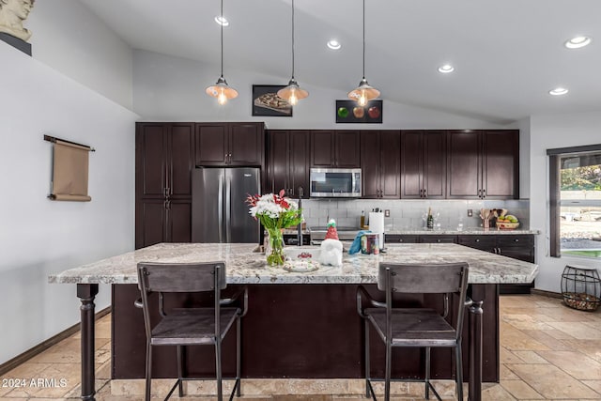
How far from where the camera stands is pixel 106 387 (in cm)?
215

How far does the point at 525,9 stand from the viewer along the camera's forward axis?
2.29 m

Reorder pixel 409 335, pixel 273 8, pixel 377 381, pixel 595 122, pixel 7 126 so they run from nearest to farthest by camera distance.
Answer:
pixel 409 335 < pixel 377 381 < pixel 7 126 < pixel 273 8 < pixel 595 122

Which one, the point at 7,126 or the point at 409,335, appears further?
the point at 7,126

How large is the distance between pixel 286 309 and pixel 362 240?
0.71 m

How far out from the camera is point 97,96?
11.5 feet

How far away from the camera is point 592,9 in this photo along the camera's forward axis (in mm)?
2199

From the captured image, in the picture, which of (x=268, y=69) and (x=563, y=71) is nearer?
(x=563, y=71)

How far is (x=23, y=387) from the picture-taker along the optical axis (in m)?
2.17

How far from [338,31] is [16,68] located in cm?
284

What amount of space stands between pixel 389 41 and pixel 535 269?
243cm

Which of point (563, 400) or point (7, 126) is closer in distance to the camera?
point (563, 400)

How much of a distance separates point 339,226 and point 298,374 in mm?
2930

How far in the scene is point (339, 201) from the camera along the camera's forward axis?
189 inches

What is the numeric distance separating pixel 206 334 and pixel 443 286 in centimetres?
120

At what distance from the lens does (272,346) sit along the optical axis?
2.01 m

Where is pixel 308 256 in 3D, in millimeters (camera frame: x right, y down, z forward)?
(54, 378, 2051)

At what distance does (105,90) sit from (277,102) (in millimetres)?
2362

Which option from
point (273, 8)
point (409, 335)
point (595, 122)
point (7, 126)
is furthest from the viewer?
point (595, 122)

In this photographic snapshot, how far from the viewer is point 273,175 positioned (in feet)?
14.9

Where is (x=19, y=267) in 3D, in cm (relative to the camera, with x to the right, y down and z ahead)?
(-234, 55, 254)

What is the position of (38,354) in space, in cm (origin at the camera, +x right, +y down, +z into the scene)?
(-226, 133, 264)

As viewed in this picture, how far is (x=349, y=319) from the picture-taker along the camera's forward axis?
200 cm
